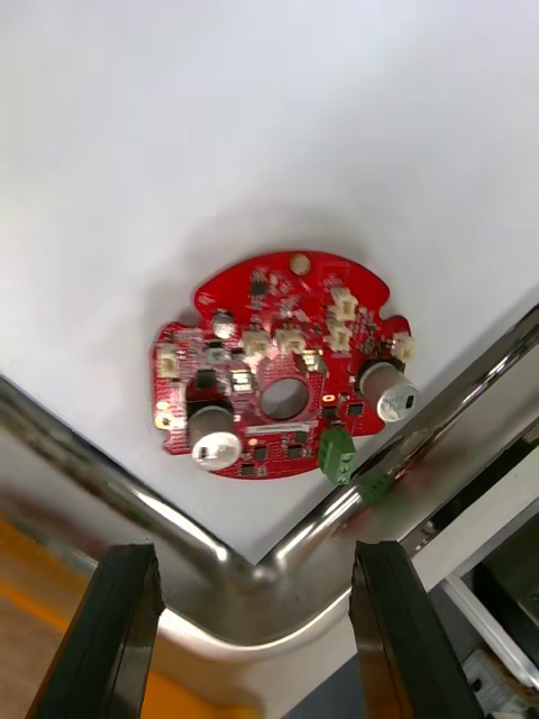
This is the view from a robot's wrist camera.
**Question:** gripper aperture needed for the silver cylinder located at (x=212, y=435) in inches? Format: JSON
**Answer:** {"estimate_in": 0.6}

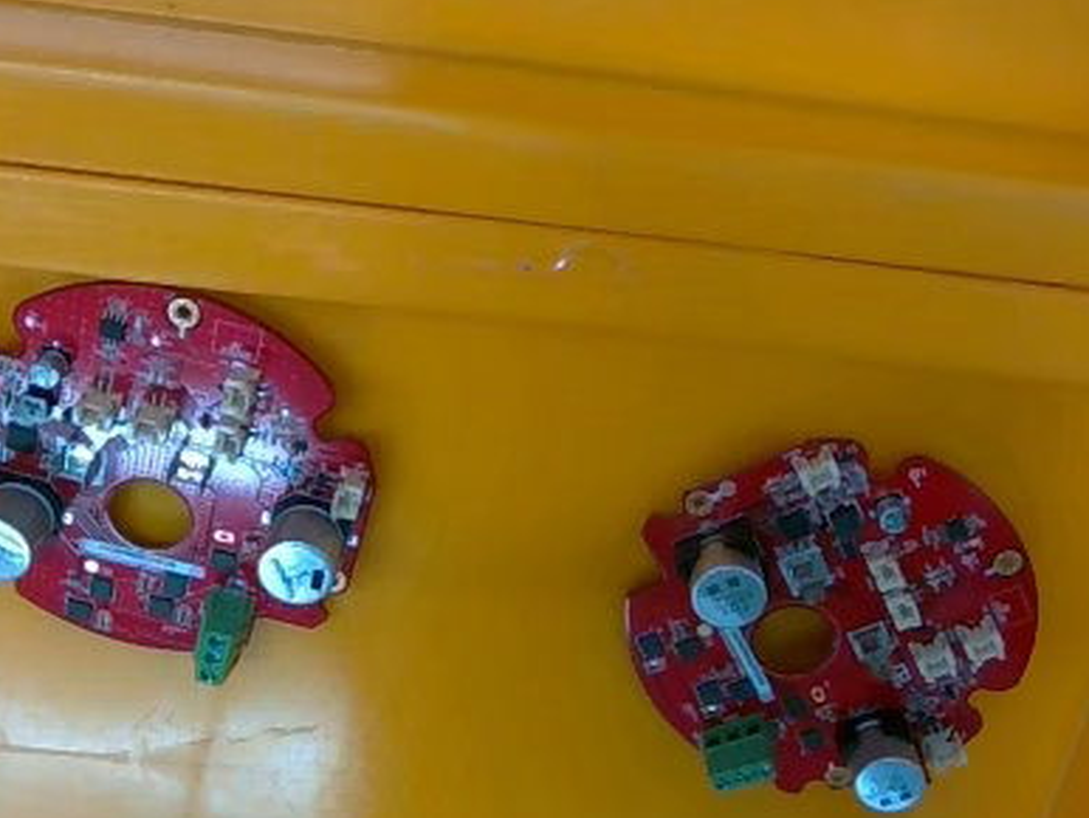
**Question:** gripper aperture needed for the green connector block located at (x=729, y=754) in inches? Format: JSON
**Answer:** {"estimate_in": 0.7}

